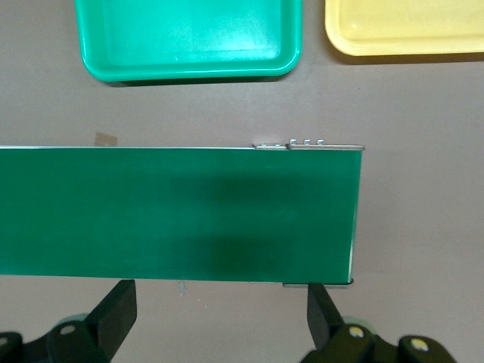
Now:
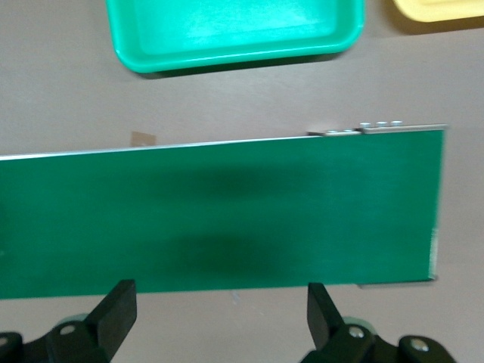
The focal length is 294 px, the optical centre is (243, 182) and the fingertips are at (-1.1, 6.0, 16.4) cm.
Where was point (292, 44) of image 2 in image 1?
[241, 65]
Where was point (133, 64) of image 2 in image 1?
[99, 73]
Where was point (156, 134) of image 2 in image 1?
[117, 136]
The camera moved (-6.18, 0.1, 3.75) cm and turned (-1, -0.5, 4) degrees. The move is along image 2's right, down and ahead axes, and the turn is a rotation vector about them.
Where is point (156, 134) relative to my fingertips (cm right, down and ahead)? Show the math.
Same point in image 1: (117, 136)
Lens distortion: small
Corrected for the turn = (117, 136) rotated by (1, 0.5, -4) degrees = (117, 140)
Shift in x = 117 - 156 = -39 px
Pixels from centre = 117 - 243 = -126 px
Depth = (focal length * move right - pixels from centre * move ahead) / shift = (294 * (-6.18) - (-126) * 3.75) / (-39) = (-1816.92 - (-472.5)) / (-39) = -1344.42 / (-39) = 34.5 cm
Right of the camera ≈ -10.4 cm
Down from the camera ≈ -5.6 cm
Offset = (right, down, depth) - fingertips = (-10.4, -5.6, 34.5) - (-1.1, 6.0, 16.4) = (-9.3, -11.6, 18.1) cm
Would the fingertips close on that exact spot? no
